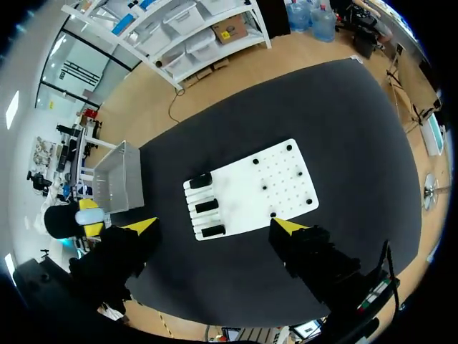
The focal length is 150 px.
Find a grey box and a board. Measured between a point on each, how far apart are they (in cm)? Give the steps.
Grey box: pixel (118, 179), depth ≈ 56.9 cm
Board: pixel (235, 190), depth ≈ 33.4 cm
Difference across the image ≈ 49.1 cm
Depth difference = 56.9 - 33.4 = 23.5 cm
Total distance = sqrt(difference across the image^2 + depth difference^2) = sqrt(49.1^2 + 23.5^2) = 54.4 cm
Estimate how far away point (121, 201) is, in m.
0.539
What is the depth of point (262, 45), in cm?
124.5
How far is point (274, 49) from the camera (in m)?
1.182
